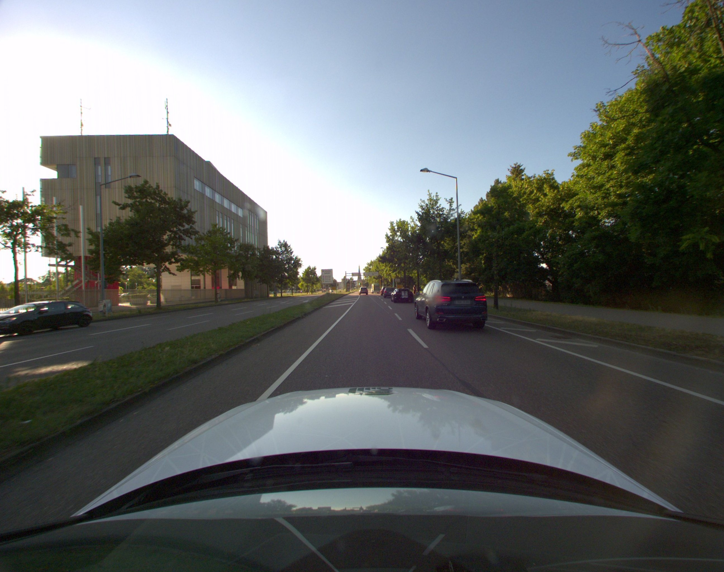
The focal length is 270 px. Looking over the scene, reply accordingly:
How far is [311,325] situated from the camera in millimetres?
10903

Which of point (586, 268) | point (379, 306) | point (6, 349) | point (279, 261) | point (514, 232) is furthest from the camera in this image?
point (279, 261)

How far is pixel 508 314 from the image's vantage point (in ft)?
40.1

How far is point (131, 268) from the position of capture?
996 inches

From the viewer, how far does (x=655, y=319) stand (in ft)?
31.0

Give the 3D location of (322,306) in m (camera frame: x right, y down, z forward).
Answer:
(-3.44, 1.64, 20.72)

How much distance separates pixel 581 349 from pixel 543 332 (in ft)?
7.67

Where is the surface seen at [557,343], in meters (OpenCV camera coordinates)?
(4.81, 1.49, 6.86)

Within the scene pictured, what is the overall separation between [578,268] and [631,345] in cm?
1054

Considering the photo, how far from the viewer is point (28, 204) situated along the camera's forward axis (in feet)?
48.1

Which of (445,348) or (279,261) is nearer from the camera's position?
(445,348)

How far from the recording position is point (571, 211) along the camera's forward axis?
67.5 feet

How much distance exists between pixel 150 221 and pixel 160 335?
18214 mm

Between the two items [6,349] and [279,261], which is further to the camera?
[279,261]

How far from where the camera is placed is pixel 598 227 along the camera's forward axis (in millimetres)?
13669

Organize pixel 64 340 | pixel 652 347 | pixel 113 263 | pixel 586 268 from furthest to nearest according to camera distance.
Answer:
pixel 113 263, pixel 586 268, pixel 64 340, pixel 652 347

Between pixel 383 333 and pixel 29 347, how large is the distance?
36.6 ft

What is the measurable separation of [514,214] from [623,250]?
5.36m

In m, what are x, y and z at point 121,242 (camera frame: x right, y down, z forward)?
(-19.75, -3.32, 21.80)

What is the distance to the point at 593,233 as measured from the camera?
13.2 meters

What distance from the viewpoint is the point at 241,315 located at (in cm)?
1681

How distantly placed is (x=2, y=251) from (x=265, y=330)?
17.6 meters
